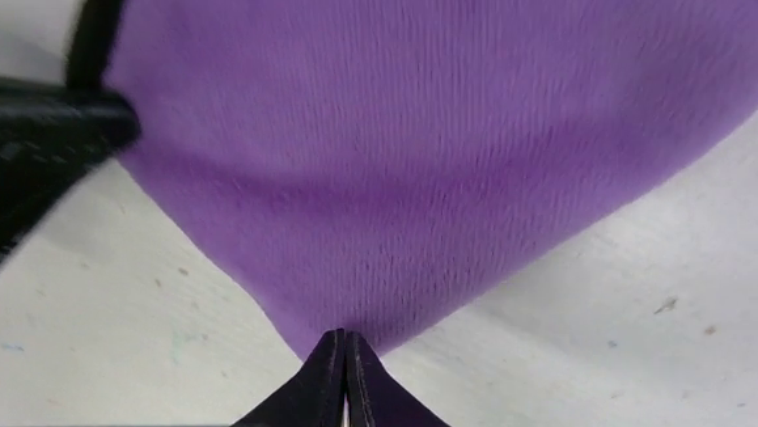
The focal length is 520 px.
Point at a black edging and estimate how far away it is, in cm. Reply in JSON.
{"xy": [98, 17], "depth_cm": 15.4}
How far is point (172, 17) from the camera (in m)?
0.148
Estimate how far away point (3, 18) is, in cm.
17.1
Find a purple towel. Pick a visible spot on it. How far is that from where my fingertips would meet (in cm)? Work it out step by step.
Where the fingertips would meet: at (344, 342), depth ≈ 14.9 cm
Purple towel: at (379, 131), depth ≈ 14.7 cm
Forward = object depth − fingertip depth = 14.7 − 14.9 = -0.2 cm
Right of the fingertips ≈ 1.0 cm
Down from the fingertips ≈ -6.0 cm
Straight-line distance = √(forward² + right² + down²) = √((-0.2)² + 1.0² + (-6.0)²) = 6.1 cm
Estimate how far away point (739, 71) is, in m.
0.117
